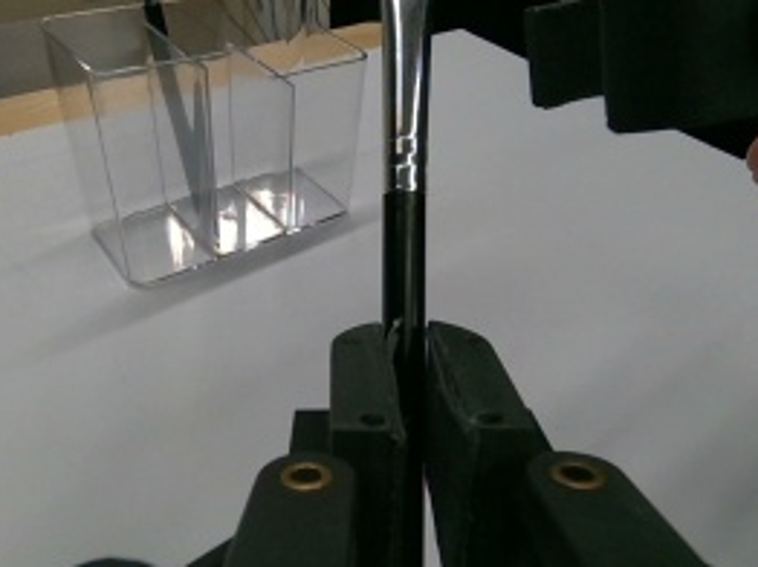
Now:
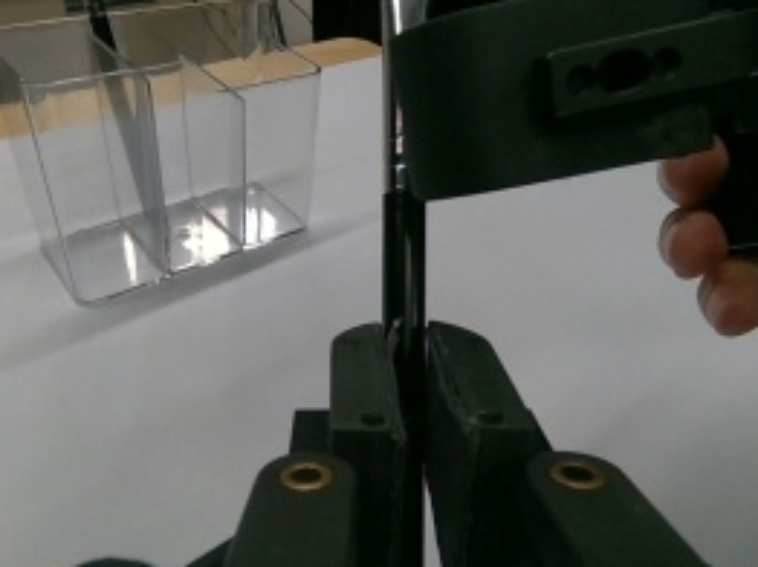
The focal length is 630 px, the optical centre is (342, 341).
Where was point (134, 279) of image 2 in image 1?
[180, 262]
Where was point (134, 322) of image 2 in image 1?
[185, 304]
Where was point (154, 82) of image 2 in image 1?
[210, 69]
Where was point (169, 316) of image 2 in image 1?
[218, 298]
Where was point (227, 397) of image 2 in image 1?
[279, 376]
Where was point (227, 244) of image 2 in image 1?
[271, 227]
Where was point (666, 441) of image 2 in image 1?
[707, 418]
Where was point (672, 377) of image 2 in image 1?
[711, 356]
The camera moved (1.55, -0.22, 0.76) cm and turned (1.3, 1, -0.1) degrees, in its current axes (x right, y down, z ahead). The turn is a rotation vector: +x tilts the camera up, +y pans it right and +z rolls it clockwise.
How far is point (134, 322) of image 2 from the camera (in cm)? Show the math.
In image 1: (185, 304)
Lens distortion: small
Without the rotation = (185, 304) rotated by (-1.3, -1, 0.1) degrees = (173, 318)
Parallax in x = 173 − 134 = 39 px
Pixels from centre = 173 − 342 = -169 px
Depth = (focal length × move right − pixels from centre × move ahead) ÷ parallax = (630 × 1.55 − (-169) × 0.76) ÷ 39 = (976.5 − (-128.44)) ÷ 39 = 1104.94 ÷ 39 = 28.3 cm
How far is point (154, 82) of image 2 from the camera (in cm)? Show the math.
In image 1: (210, 69)
Lens distortion: small
Without the rotation = (210, 69) rotated by (-1.3, -1, 0.1) degrees = (200, 85)
Parallax in x = 200 − 154 = 46 px
Pixels from centre = 200 − 342 = -142 px
Depth = (focal length × move right − pixels from centre × move ahead) ÷ parallax = (630 × 1.55 − (-142) × 0.76) ÷ 46 = (976.5 − (-107.92)) ÷ 46 = 1084.42 ÷ 46 = 23.6 cm
